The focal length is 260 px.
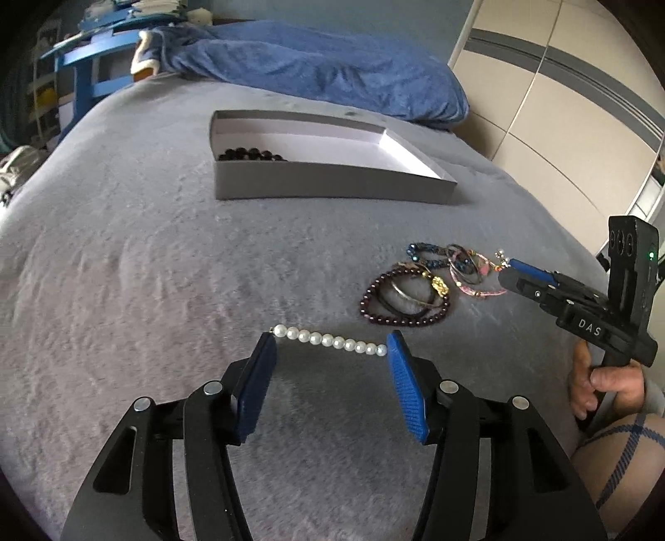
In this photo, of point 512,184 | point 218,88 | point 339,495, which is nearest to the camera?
point 339,495

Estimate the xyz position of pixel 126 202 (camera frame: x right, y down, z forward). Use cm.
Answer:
(-17.8, -6.2, 16.2)

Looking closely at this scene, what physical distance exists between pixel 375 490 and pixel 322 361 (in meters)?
0.073

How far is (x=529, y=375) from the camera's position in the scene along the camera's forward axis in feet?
0.496

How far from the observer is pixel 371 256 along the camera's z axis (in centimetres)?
19.8

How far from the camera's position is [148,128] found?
27.0 centimetres

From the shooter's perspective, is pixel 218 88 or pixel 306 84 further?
pixel 306 84

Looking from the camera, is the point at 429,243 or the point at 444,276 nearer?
the point at 444,276

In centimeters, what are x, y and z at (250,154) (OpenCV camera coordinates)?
(-9.0, -13.3, 25.1)

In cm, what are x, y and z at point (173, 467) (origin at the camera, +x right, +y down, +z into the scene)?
(-6.7, 8.2, 6.9)

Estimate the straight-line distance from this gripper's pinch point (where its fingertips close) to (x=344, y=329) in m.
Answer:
0.017

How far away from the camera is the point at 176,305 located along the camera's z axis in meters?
0.124

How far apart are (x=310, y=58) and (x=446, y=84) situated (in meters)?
0.577

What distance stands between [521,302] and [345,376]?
0.219 metres

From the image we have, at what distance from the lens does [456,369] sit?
0.143 meters

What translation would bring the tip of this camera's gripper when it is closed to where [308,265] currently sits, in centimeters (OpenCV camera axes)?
(-1.6, -4.1, 4.3)

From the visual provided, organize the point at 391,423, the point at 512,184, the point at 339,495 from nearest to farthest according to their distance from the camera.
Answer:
1. the point at 339,495
2. the point at 391,423
3. the point at 512,184

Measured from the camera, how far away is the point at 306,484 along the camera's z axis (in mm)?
82

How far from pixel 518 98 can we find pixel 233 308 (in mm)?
1832

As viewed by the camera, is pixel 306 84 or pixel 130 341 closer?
pixel 130 341

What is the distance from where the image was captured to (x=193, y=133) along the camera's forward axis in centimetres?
28.4

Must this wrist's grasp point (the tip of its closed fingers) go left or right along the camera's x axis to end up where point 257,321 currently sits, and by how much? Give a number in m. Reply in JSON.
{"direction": "left", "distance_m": 0.040}

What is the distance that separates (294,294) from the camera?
153 mm

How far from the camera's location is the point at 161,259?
0.461ft

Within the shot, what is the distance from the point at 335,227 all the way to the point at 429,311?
101mm

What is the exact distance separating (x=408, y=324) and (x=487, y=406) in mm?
93

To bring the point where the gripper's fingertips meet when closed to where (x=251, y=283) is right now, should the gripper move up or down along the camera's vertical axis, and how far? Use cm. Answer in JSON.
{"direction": "up", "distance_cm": 2.9}
